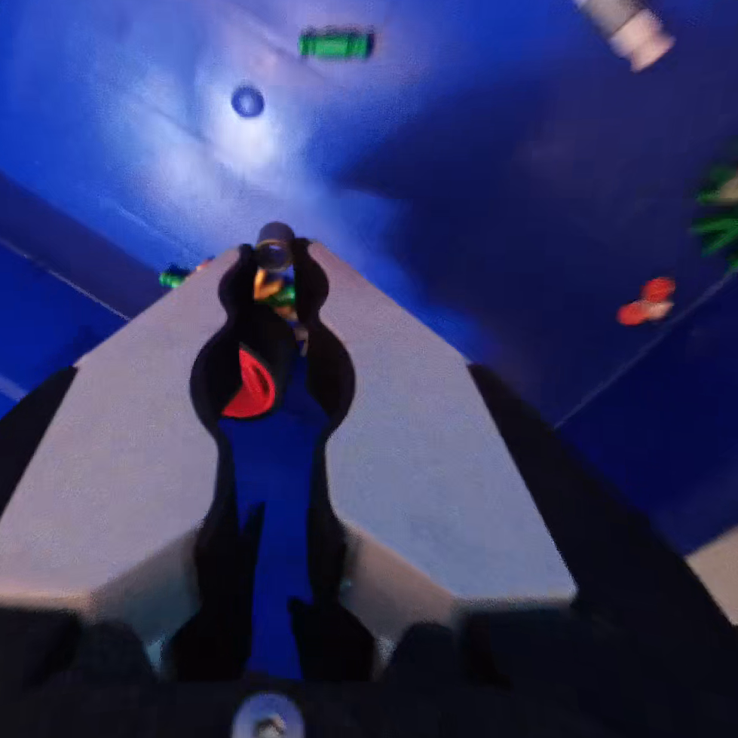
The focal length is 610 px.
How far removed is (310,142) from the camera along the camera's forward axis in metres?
0.163

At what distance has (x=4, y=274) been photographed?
0.191 m

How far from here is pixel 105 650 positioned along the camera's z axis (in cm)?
5.7

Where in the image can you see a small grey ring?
(275, 245)

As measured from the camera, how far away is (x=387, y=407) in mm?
89

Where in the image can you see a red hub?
(250, 381)

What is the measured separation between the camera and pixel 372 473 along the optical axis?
3.12 inches

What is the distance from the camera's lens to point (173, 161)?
0.171 m

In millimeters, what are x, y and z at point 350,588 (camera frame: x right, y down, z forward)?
(-3, 25, 74)

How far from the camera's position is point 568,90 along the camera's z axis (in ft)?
0.484

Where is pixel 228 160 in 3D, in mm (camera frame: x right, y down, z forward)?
(-43, -62, 169)

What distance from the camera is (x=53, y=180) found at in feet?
0.594
